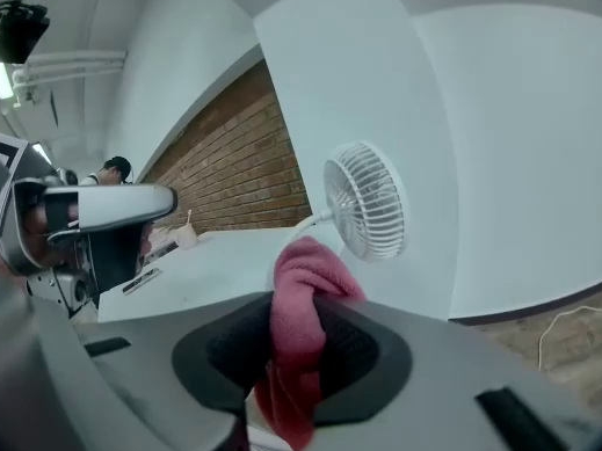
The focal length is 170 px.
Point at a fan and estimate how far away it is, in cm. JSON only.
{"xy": [368, 201], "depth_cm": 15.1}
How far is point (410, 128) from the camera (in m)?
0.337
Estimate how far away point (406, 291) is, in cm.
46.1
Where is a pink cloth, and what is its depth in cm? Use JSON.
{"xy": [305, 273], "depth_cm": 9.9}
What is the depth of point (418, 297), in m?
0.446
